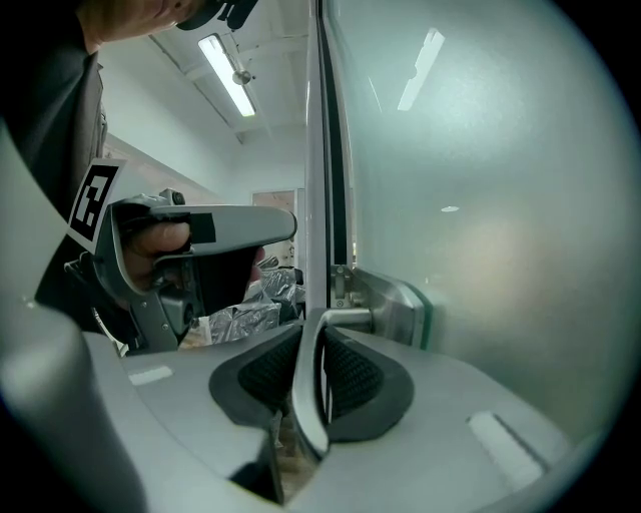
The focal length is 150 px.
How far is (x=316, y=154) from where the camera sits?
0.770 feet

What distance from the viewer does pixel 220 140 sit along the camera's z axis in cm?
254.7

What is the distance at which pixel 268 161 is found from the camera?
3.386 m

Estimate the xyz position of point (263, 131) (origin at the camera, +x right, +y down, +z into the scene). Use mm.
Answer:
(-1354, -3168, 3134)

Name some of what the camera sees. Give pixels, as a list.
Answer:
- lock plate [396,306]
- metal lever handle [305,386]

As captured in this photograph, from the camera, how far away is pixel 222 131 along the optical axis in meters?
2.500

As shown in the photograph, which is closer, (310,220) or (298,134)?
(310,220)

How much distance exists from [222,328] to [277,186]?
3350mm

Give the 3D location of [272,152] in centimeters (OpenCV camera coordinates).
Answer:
(-111.6, -261.0, 334.9)

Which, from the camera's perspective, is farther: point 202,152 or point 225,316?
point 202,152

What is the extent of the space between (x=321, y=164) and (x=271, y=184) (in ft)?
12.277

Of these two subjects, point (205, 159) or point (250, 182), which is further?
point (250, 182)

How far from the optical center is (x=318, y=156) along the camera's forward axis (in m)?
0.235

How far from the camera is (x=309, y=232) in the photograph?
23.6cm

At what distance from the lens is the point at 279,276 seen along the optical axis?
1474mm

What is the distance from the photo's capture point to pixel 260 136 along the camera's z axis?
10.767ft

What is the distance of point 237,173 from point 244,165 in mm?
274

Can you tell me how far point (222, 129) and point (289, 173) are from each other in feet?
6.246
